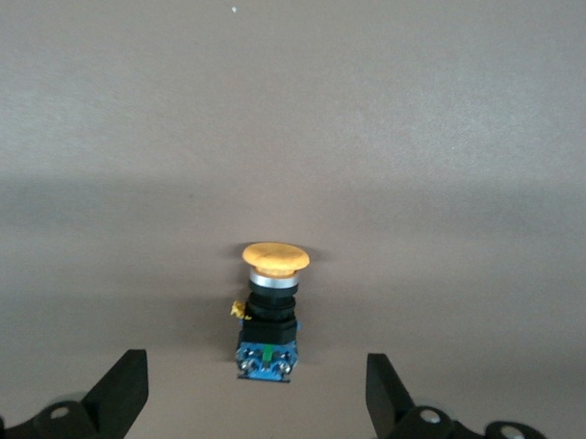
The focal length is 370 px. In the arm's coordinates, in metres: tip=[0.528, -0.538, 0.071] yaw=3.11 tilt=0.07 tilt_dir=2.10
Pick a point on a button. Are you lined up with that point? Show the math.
Button: at (270, 310)
Going straight down, the gripper lands at: (259, 328)
Error right in the picture: about 0.007 m
Error up in the picture: about 0.010 m
Picture right, in the arm's axes = (cos(yaw), sin(yaw)) = (cos(3.11), sin(3.11)) = (-1.000, 0.032)
Picture up, in the arm's axes = (-sin(yaw), cos(yaw)) = (-0.032, -1.000)
Move = error right * picture right + error up * picture up = 0.007 * (-1.000, 0.032) + 0.010 * (-0.032, -1.000) = (-0.007, -0.010) m
New position = tip + move = (0.528, -0.538) + (-0.007, -0.010) = (0.521, -0.548) m
Distance to move = sqrt((-0.007)^2 + (-0.010)^2) = 0.012 m
Lined up (within 0.02 m)? 0.012 < 0.02, so yes
